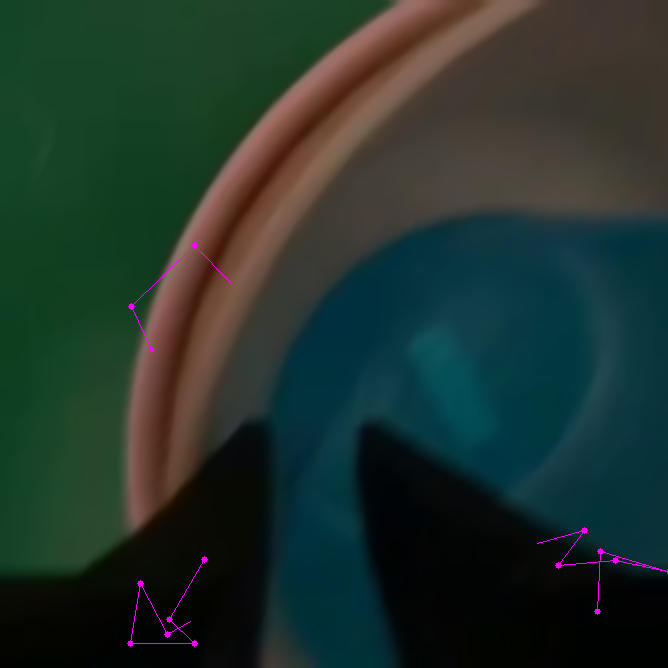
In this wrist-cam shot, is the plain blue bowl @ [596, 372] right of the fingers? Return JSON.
{"answer": true}
